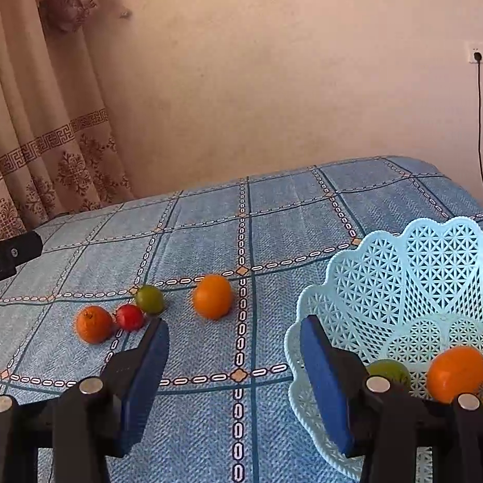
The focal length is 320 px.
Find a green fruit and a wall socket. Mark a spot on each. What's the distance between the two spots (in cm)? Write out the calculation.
Green fruit: at (149, 301), depth ≈ 30.4 cm
Wall socket: at (469, 55), depth ≈ 85.9 cm
Offset in the image plane ≈ 131.7 cm
Depth offset = 85.9 - 30.4 = 55.5 cm
Distance = sqrt(offset in the image plane^2 + depth offset^2) = sqrt(131.7^2 + 55.5^2) = 142.9 cm
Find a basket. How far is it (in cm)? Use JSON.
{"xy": [423, 291], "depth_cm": 22.9}
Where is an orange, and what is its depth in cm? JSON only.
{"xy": [458, 371], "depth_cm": 14.4}
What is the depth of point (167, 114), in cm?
111.4
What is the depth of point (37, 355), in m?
0.283
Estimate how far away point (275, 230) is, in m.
0.392
